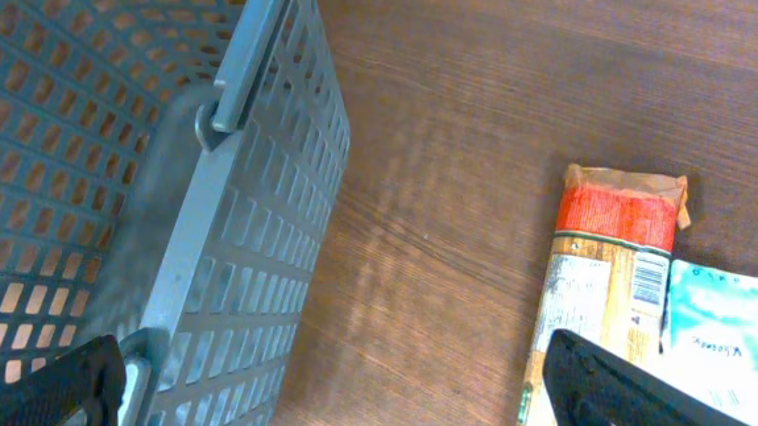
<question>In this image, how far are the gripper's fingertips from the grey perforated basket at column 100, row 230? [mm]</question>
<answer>430mm.</answer>
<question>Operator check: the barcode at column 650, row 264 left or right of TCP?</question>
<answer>Right.</answer>
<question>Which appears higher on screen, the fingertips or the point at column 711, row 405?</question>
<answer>The fingertips.</answer>
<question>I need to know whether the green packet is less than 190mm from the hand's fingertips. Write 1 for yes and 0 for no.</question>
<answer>0</answer>
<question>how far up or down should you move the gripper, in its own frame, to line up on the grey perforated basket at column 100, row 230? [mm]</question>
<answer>Down by 148mm.</answer>
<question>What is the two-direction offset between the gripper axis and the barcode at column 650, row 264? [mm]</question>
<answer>Right by 244mm / down by 114mm.</answer>
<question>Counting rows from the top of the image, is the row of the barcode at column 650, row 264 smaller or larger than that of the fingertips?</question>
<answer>Smaller.</answer>
